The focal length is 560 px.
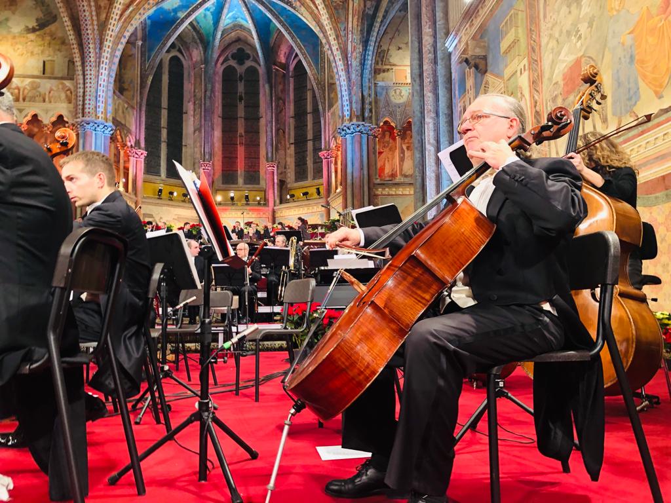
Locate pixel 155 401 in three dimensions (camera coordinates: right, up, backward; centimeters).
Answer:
(-110, -92, -346)

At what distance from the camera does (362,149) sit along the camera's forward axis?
18953mm

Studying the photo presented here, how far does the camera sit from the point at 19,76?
56.9 ft

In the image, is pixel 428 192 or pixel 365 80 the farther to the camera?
pixel 365 80

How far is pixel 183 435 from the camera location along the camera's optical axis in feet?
10.6

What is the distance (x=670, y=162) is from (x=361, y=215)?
2.73 meters

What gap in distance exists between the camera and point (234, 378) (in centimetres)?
588

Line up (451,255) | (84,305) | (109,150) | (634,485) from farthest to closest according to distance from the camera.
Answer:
(109,150), (84,305), (634,485), (451,255)

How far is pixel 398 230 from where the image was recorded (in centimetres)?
249

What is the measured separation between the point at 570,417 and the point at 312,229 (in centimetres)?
1488

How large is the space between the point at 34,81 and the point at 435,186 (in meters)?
14.3

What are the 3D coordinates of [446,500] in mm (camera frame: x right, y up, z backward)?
(347, -777, -1764)

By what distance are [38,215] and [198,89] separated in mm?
25089

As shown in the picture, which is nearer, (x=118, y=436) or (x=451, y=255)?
(x=451, y=255)

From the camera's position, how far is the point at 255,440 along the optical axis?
10.2ft

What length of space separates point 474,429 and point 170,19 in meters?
23.5

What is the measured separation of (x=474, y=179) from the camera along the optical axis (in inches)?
81.5

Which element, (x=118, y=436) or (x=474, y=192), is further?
(x=118, y=436)

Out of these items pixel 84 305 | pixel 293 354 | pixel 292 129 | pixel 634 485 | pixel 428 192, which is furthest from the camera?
pixel 292 129

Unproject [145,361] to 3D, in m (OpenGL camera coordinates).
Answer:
(-1.04, -0.61, -3.11)

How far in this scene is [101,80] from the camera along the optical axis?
703 inches

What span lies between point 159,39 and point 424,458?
24.3 metres

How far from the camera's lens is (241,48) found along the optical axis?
86.3 feet
